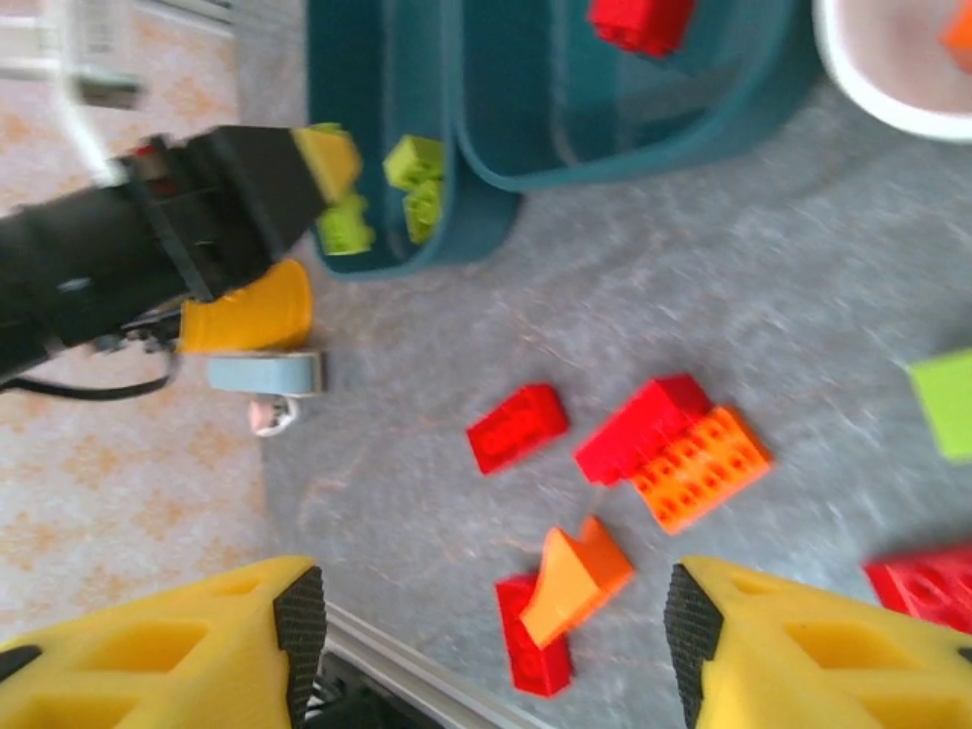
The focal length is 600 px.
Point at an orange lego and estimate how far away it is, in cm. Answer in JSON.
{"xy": [576, 583], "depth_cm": 30.1}
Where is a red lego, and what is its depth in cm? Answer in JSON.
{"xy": [532, 655], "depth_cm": 34.5}
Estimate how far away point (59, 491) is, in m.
0.622
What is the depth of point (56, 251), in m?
0.222
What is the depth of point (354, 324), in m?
0.513
